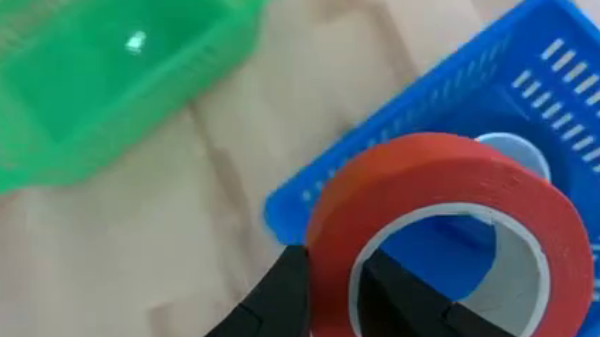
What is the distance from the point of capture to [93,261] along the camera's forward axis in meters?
0.232

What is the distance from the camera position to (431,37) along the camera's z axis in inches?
9.92

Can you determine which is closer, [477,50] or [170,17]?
[477,50]

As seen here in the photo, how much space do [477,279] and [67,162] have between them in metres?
0.197

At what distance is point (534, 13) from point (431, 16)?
0.071 meters

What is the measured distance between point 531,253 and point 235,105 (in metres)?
0.178

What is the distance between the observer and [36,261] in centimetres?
23.4

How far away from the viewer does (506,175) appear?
0.095m

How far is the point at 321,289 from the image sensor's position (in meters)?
0.098

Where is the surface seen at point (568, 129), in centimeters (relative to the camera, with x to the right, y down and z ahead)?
(12.6, -1.8, 21.6)

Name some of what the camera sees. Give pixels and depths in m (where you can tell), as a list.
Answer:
- red tape roll [455, 243]: 0.221 m
- pale blue roll [514, 155]

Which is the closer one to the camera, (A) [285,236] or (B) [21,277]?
(A) [285,236]

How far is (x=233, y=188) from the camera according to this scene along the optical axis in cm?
23.8

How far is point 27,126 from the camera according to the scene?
23.9 cm

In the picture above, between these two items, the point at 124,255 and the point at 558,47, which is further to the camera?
the point at 124,255

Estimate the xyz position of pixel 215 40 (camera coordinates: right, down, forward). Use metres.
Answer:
(-0.037, -0.056, 0.206)

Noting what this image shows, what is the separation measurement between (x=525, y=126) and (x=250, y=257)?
151mm

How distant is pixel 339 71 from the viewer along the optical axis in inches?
9.85
